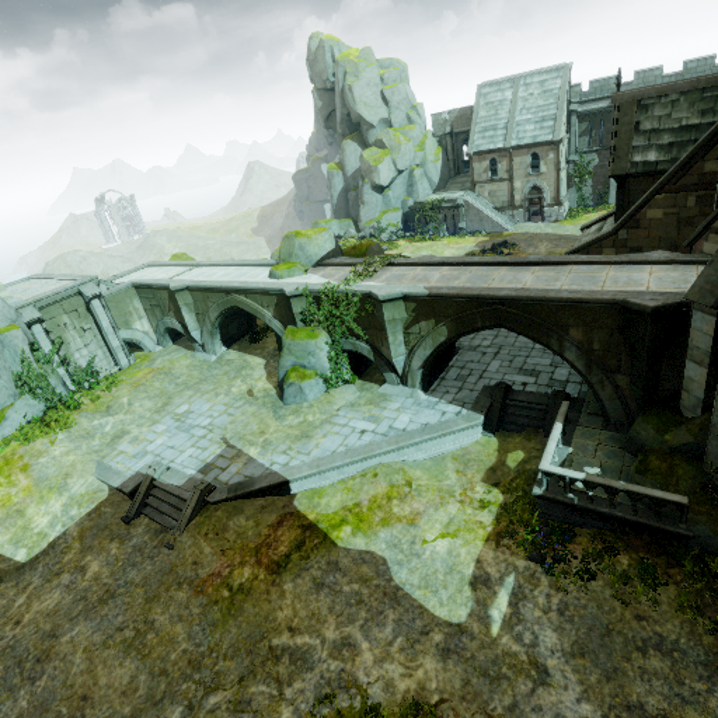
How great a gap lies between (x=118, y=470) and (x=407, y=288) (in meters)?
14.8

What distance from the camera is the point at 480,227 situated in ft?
149

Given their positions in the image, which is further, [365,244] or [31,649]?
[365,244]

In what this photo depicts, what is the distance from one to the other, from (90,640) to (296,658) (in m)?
6.59

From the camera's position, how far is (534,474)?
1605 cm

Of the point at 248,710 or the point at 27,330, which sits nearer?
the point at 248,710

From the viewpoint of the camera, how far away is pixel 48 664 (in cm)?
1373

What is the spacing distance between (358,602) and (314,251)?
17025mm

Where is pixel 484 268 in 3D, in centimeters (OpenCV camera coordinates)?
(539, -394, 1919)

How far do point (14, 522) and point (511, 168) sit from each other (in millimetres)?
45841

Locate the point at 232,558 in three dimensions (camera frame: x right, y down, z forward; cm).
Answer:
(-433, 676, 1559)

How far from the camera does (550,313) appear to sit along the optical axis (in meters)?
15.5

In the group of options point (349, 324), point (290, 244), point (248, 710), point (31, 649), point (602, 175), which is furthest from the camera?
point (602, 175)

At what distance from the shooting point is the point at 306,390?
69.0ft

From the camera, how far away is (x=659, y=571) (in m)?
12.4

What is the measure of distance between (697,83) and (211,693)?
2704 centimetres

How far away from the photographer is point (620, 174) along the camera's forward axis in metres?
19.1

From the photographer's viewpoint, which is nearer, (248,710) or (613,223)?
(248,710)

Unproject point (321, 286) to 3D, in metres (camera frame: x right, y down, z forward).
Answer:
(-1.69, -3.34, 20.23)

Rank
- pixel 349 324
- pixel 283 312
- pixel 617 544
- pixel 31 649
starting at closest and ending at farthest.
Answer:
pixel 617 544 < pixel 31 649 < pixel 349 324 < pixel 283 312

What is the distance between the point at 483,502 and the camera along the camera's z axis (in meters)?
15.8

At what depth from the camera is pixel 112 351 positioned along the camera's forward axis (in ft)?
93.3

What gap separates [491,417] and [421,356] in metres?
3.78
